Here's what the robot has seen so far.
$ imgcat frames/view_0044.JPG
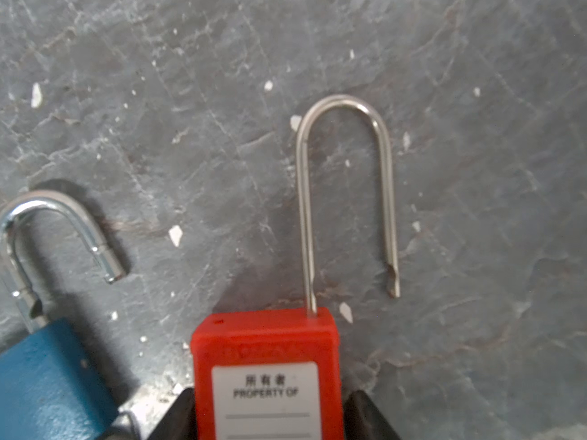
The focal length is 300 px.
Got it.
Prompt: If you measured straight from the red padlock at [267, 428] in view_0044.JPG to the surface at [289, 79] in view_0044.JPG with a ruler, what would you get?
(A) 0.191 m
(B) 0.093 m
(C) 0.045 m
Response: B

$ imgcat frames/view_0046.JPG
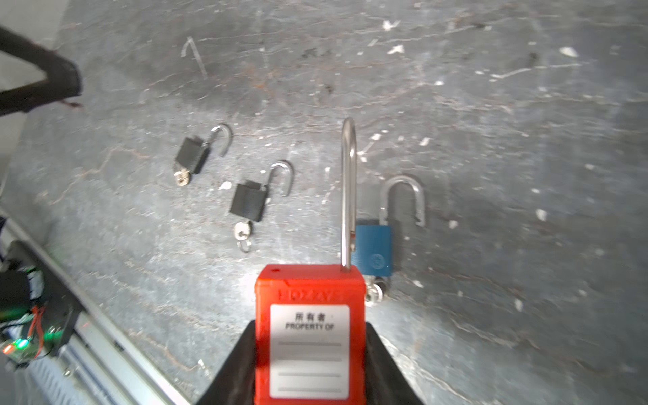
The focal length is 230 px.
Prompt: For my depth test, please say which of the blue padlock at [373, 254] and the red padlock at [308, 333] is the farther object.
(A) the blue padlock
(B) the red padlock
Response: A

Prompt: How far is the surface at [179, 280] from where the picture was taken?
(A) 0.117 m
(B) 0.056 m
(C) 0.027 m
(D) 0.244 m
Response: D

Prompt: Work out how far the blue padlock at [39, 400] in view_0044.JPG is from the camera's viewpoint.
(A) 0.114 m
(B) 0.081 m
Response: B

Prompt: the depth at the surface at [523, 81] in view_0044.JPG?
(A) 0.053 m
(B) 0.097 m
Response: B

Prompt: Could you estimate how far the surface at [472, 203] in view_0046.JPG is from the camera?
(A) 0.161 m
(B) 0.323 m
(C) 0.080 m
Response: A

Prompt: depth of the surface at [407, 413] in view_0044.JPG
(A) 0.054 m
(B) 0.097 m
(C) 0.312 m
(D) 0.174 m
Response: B

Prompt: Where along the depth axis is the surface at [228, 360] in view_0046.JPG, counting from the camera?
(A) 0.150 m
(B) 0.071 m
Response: B

